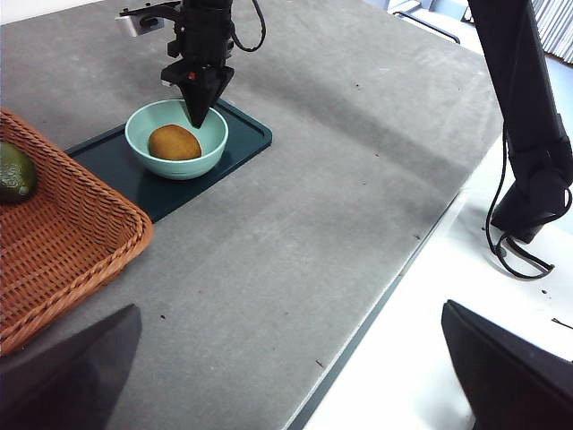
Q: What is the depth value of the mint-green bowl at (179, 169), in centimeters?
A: 48.6 centimeters from the camera.
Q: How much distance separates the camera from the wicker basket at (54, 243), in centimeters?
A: Around 42.0 centimeters.
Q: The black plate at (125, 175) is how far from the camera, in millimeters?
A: It's 513 millimeters away.
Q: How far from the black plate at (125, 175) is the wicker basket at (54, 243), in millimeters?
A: Roughly 127 millimeters in a straight line.
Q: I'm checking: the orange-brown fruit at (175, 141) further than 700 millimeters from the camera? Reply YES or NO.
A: NO
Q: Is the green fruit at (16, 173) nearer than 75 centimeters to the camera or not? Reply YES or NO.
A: YES
